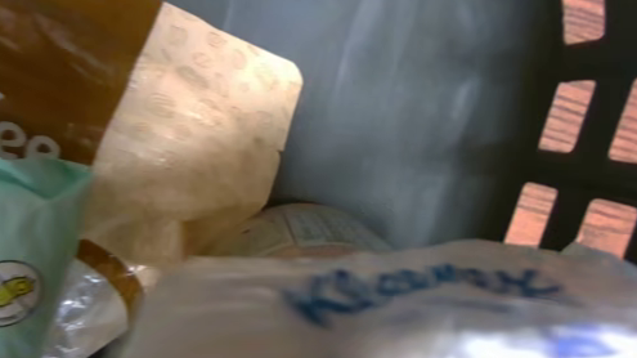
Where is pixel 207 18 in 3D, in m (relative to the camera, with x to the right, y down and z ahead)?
(-0.033, -0.047, 0.125)

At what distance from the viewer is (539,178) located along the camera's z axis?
0.422 feet

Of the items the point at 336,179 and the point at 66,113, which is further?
the point at 336,179

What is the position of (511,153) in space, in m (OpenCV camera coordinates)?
(0.063, -0.008, 0.137)

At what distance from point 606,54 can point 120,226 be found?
0.448 ft

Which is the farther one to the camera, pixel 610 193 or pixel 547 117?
pixel 547 117

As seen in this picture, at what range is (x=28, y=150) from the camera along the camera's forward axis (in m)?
0.097

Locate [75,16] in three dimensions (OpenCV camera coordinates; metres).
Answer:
(-0.060, -0.040, 0.103)

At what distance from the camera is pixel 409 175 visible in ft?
0.465

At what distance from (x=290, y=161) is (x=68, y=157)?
61mm

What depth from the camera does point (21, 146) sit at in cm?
9.6

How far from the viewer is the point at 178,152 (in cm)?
11.0

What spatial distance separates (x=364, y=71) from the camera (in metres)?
0.135

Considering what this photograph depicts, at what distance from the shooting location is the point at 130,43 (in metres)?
0.107

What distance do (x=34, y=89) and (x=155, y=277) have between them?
0.056 meters

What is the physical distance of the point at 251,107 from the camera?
0.119 m

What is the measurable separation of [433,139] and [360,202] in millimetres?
32

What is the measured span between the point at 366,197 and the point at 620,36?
0.266ft

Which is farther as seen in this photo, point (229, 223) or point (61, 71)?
point (229, 223)

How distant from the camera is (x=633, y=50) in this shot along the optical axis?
0.106 meters

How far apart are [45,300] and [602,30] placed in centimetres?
15.2
